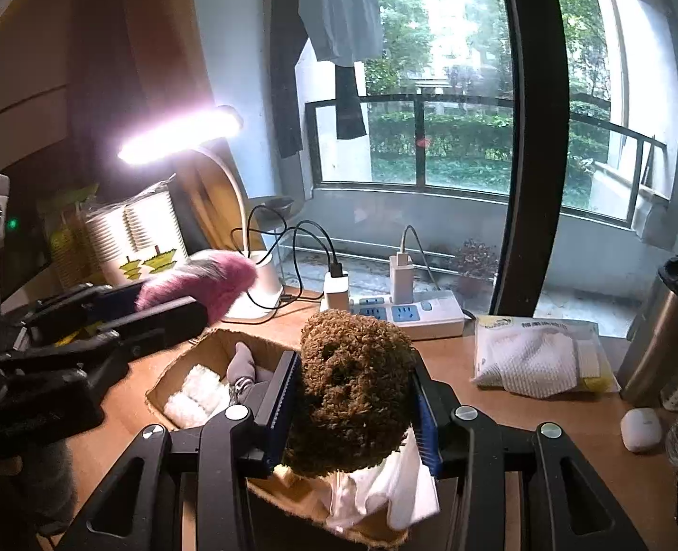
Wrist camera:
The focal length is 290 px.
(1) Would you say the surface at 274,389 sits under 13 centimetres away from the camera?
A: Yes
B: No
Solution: A
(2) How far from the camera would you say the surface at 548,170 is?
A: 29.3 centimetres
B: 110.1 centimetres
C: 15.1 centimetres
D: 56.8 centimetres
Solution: A
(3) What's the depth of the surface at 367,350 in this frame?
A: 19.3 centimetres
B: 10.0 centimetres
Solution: B
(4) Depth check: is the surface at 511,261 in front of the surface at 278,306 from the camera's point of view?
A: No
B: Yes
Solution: B
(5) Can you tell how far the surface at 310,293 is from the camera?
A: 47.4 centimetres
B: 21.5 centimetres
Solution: A
